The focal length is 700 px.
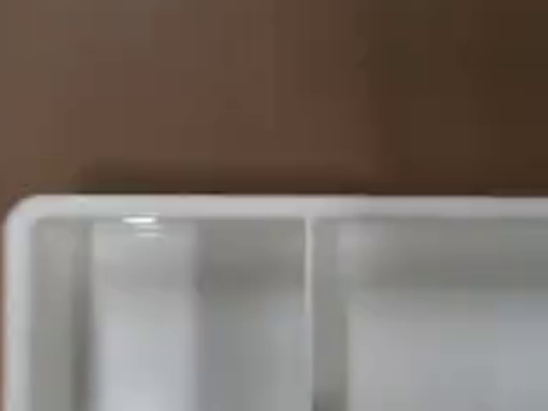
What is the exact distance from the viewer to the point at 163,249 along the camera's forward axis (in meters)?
0.233

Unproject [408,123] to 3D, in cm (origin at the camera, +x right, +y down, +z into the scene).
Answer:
(4.5, -2.7, 23.8)

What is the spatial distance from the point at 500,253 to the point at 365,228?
4.6cm

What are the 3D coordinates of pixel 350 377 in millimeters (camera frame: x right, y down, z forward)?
(25, 57, 226)

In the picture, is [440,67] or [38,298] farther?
[440,67]

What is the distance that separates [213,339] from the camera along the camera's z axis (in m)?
0.229

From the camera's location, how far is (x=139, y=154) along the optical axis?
24.1 cm

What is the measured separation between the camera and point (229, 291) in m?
0.230

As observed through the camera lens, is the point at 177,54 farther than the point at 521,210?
Yes

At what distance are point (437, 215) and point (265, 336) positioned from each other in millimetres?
68

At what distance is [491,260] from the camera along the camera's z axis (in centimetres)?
22.9

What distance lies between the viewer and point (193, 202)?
0.216 meters

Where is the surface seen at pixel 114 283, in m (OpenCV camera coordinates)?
(-0.053, 0.026, 0.233)

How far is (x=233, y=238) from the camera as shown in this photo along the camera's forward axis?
23.1cm

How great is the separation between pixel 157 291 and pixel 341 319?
0.202 feet

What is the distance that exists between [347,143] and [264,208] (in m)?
0.042

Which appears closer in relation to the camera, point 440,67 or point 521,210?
point 521,210

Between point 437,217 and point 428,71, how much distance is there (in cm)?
5.6

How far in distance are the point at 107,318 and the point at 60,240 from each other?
3.1cm

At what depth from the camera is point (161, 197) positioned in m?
0.217

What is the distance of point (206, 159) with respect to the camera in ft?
0.786
